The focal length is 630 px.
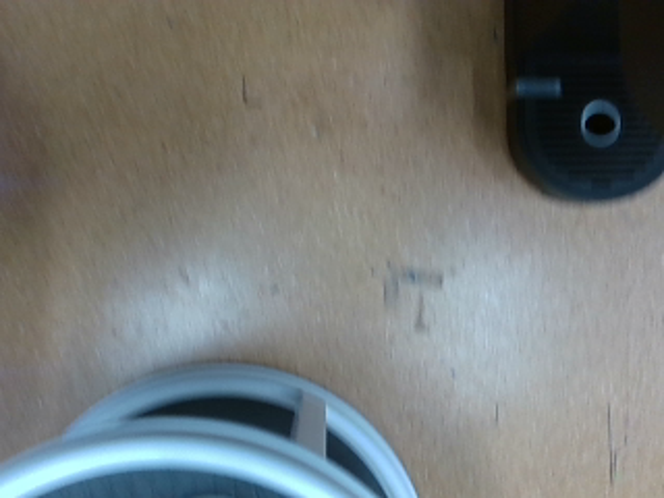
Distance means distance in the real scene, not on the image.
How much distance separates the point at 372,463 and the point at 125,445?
195 millimetres

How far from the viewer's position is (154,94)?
48.2 cm

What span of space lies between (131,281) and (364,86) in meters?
0.23

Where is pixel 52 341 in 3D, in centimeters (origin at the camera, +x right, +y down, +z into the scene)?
(-21.6, 6.9, 47.8)

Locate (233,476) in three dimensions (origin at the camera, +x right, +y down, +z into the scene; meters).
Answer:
(-0.051, 0.106, 0.297)

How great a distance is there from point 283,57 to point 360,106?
69 millimetres

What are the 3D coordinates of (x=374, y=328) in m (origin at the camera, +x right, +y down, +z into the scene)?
(0.024, 0.061, 0.480)

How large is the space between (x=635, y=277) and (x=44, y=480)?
413 millimetres

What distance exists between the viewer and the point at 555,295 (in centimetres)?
48.2

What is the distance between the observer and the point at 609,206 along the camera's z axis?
0.48 m

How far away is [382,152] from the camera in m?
0.48

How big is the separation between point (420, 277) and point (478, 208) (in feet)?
0.22

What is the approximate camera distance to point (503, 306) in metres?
0.48

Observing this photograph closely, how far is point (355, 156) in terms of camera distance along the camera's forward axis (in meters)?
0.48

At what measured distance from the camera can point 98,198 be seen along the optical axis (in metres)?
0.48

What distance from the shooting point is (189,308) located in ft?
1.57

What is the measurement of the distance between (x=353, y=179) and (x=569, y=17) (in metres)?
0.18

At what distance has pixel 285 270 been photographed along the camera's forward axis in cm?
48.0
